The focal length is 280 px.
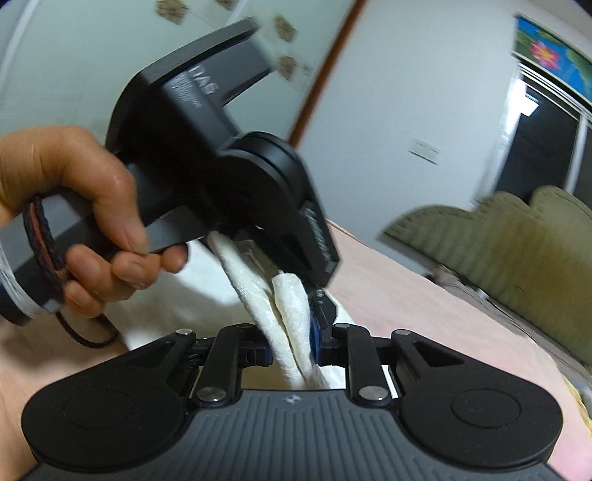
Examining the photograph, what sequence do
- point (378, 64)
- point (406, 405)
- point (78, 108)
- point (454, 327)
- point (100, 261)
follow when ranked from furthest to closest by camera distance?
point (378, 64)
point (78, 108)
point (454, 327)
point (100, 261)
point (406, 405)

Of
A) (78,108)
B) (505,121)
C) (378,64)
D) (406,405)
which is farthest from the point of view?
(378,64)

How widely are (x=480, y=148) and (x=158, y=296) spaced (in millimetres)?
1749

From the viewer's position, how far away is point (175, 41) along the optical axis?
2.430ft

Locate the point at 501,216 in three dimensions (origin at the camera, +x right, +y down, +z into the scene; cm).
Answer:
(115.7, -18.8, 122.2)

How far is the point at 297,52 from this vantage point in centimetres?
133.9

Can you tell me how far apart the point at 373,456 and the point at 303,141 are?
192.5cm

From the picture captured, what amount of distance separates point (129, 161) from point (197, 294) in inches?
7.19

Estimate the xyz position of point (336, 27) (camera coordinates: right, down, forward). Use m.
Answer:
(0.297, -1.580, 1.472)

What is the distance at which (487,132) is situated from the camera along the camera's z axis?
4.127 feet

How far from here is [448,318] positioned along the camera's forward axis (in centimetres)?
55.5

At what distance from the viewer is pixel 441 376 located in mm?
60

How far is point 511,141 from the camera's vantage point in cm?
120.0

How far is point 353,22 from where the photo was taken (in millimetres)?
1496

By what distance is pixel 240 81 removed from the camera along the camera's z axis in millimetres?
115

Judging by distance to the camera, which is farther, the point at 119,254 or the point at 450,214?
the point at 450,214

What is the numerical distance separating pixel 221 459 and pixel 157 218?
0.419 feet

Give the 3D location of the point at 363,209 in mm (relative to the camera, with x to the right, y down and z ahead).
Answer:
(425, -250, 1657)

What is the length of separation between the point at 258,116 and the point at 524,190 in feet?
5.404

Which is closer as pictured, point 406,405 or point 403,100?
point 406,405

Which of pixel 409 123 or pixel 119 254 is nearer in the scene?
pixel 119 254

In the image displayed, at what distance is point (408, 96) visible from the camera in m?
1.449

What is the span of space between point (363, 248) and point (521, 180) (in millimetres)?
1319
